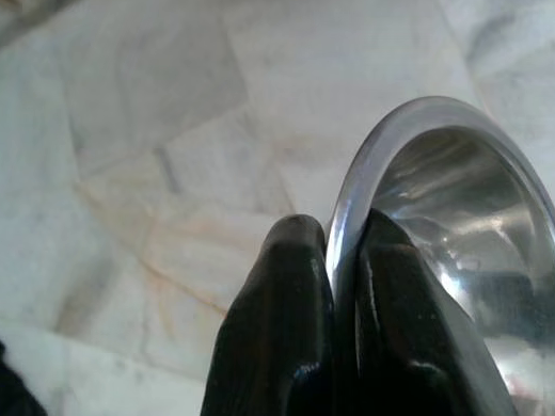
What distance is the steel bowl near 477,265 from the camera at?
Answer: Roughly 0.150 m
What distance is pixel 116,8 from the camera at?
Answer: Roughly 0.860 m
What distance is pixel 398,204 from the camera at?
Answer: Roughly 0.137 m
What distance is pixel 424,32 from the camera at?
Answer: Roughly 0.660 m
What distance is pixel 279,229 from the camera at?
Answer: Roughly 0.084 m
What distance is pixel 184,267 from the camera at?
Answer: Roughly 0.835 m
